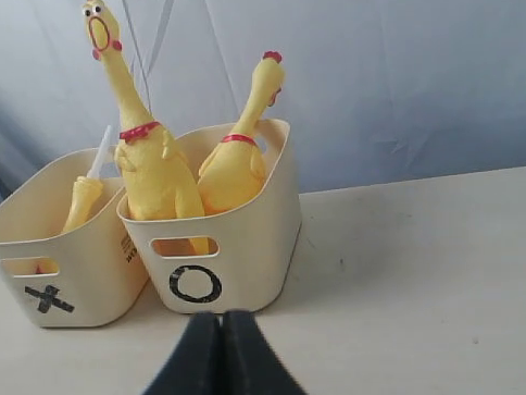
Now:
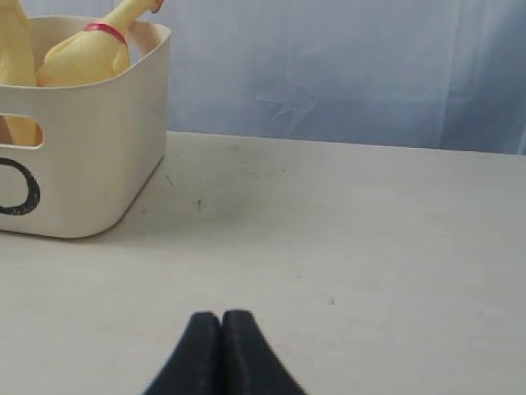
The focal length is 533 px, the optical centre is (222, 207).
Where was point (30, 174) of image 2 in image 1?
[213, 273]
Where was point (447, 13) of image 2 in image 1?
out of view
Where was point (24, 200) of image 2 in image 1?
[210, 292]
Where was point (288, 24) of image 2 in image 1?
[387, 76]
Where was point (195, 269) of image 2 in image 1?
[351, 326]
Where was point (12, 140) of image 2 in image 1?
[195, 252]
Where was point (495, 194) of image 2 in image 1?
out of view
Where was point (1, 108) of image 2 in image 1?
[186, 233]
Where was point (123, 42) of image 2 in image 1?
[253, 144]
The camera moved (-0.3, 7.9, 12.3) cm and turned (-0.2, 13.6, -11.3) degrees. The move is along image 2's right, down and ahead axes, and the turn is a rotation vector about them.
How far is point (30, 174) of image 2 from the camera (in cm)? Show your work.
Same point in image 1: (213, 273)
Lens distortion: small
With the camera's turn undone = (213, 273) rotated by (0.2, -13.6, 11.3) degrees = (71, 258)
Shift in y = 258 - 174 = 84 px
Pixels from centre = 258 - 207 = 51 px
Depth = (focal length · move down - pixels from centre · move ahead) / shift = (533 · 7.9 - 51 · 12.3) / 84 = (4210.7 - 627.3) / 84 = 3583.4 / 84 = 42.7 cm
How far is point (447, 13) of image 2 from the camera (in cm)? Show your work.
Same point in image 1: out of view, so can't triangulate
Depth by eye ≈ 68.0 cm
